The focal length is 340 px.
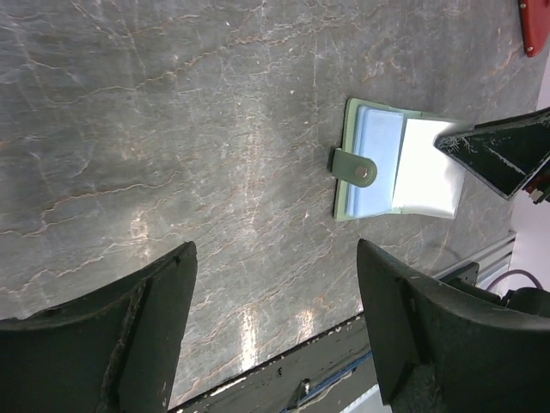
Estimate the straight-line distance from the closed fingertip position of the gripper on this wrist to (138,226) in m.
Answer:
0.089

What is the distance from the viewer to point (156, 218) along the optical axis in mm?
196

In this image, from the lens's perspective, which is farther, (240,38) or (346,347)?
(346,347)

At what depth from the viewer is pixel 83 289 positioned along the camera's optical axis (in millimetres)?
179

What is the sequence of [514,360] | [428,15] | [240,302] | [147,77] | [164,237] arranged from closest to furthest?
[514,360] → [147,77] → [164,237] → [240,302] → [428,15]

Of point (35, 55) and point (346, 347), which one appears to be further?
point (346, 347)

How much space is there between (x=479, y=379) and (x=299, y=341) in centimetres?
26.5

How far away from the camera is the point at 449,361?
7.0cm

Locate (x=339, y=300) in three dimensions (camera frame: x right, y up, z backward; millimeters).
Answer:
(60, -93, -336)

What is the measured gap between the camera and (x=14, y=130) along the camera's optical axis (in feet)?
0.477

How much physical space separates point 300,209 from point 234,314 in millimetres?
95

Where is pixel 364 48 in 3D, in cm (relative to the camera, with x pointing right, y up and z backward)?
(7.0, 13.1, -27.6)

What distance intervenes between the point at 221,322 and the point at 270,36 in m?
0.199

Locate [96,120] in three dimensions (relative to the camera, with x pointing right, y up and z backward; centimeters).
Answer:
(-9.0, 4.3, -16.5)

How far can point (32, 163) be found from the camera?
5.99 inches

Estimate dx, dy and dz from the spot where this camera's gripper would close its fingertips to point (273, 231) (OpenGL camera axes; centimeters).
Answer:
(-0.3, 0.1, -10.8)

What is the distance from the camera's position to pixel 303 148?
25.7 centimetres

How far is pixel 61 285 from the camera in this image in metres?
0.171

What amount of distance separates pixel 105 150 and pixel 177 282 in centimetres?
9.1

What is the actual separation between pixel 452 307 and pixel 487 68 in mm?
469

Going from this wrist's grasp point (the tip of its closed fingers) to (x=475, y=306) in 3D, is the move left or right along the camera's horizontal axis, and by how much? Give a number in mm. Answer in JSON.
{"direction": "right", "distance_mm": 48}

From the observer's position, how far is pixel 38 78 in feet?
0.481

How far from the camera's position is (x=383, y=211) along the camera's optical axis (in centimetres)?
32.6

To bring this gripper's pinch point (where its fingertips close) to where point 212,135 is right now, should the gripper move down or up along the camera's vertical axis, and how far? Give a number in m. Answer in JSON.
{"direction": "up", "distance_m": 0.064}

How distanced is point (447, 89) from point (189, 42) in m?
0.310

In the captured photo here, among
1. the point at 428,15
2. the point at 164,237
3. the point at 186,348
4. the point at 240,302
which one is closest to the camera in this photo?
the point at 164,237

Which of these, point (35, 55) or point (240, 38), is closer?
point (35, 55)
